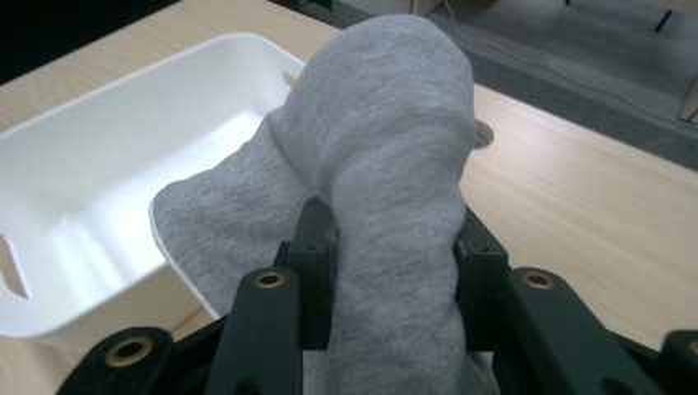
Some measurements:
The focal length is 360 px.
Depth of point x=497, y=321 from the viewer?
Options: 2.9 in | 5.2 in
2.9 in
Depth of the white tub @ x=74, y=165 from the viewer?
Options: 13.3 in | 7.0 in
13.3 in
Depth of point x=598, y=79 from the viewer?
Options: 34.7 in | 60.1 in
60.1 in
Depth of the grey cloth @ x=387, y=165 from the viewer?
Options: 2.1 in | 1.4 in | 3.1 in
3.1 in
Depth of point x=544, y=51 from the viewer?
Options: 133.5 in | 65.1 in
65.1 in
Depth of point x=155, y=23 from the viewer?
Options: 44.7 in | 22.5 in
22.5 in
